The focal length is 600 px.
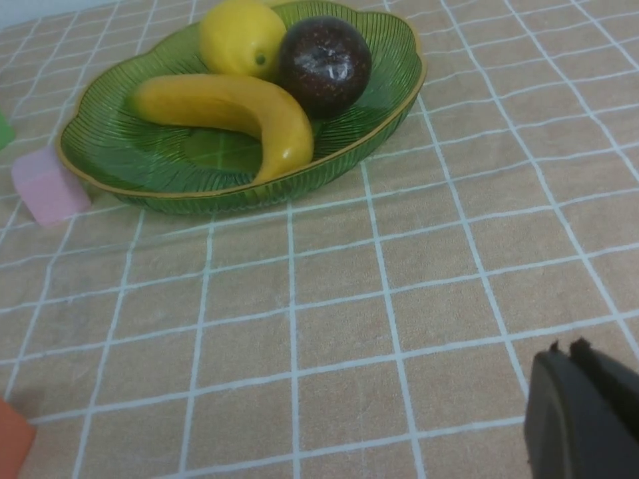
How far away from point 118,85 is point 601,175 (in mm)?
349

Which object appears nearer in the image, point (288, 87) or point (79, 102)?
point (288, 87)

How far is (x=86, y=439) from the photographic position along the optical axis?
274 millimetres

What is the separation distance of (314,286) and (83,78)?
0.387 m

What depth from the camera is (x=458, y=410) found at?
0.808 ft

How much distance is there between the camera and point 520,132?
378 mm

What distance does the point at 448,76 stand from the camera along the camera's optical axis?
447 millimetres

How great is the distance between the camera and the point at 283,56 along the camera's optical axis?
0.393 metres

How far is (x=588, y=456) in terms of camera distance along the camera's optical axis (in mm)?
77

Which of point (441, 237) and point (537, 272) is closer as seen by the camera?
point (537, 272)

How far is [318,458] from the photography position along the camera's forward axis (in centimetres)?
24.4

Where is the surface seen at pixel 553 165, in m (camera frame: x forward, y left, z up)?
(0.348, -0.135, 0.043)

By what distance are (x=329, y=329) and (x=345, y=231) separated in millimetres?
70

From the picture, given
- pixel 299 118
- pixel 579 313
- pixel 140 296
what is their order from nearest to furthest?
pixel 579 313 → pixel 140 296 → pixel 299 118

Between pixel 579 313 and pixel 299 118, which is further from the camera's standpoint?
pixel 299 118

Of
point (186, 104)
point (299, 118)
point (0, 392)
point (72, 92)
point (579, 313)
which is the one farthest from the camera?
point (72, 92)

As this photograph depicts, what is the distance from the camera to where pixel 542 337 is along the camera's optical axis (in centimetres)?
26.4

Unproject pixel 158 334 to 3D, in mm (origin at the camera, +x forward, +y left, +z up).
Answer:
(313, 83, -49)

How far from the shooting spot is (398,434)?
0.244 metres

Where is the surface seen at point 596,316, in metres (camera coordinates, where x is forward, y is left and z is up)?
(0.265, -0.123, -0.034)

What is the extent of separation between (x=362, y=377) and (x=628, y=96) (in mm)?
260

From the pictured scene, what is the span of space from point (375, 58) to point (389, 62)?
0.024 meters

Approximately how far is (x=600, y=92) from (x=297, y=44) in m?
0.198
